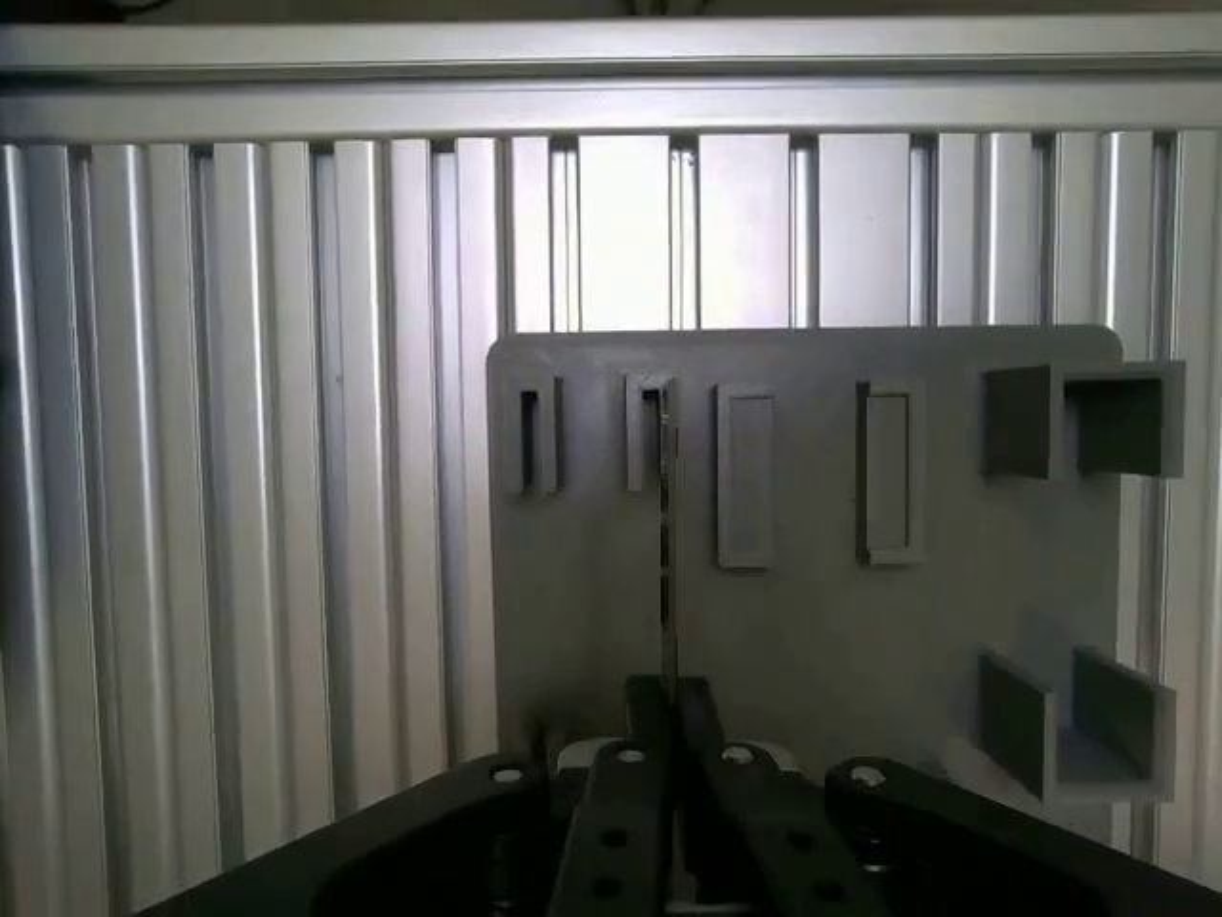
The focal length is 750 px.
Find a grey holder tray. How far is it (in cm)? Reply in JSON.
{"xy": [898, 495], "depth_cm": 23.7}
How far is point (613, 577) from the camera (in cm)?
24.5
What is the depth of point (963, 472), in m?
0.24
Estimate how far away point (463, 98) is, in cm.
24.6
